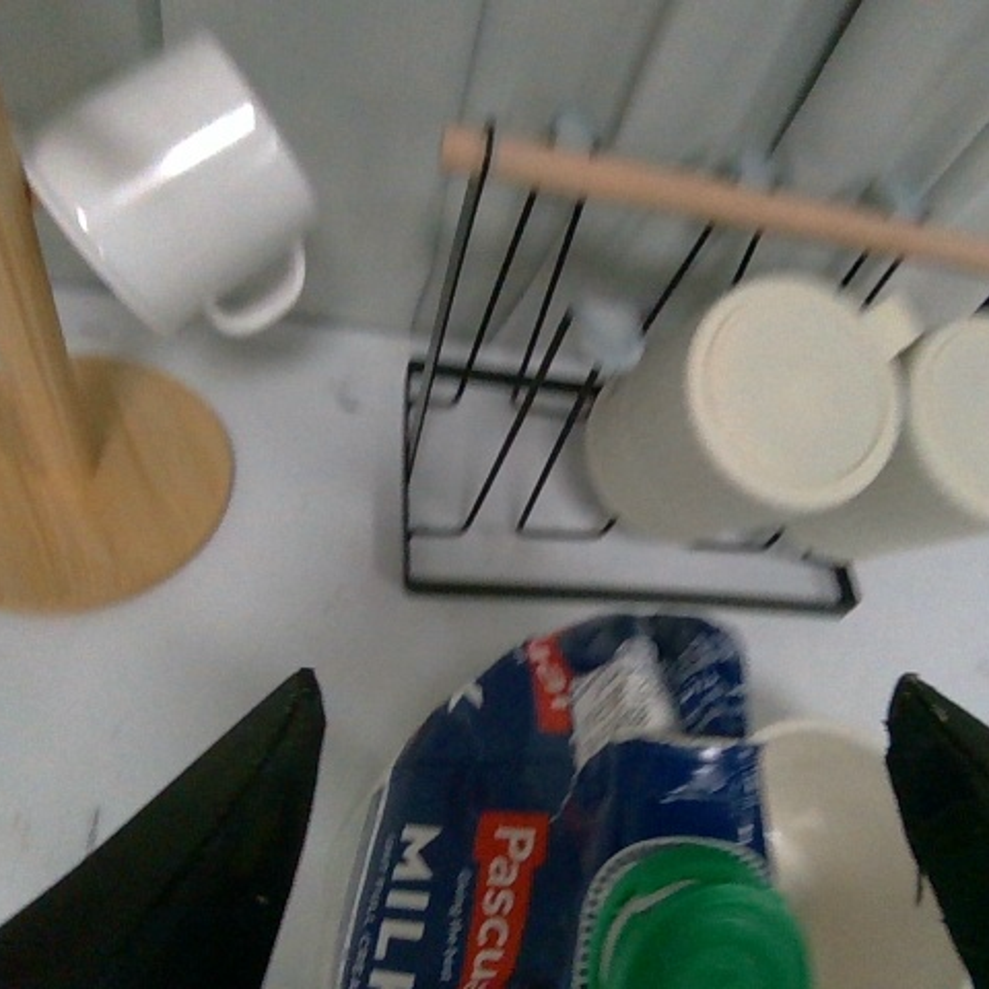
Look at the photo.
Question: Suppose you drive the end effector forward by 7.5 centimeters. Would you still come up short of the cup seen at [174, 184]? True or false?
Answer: True

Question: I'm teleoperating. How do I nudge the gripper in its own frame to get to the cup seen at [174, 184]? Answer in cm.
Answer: Move the gripper 10.7 centimeters left, 3.2 centimeters up and 17.5 centimeters forward.

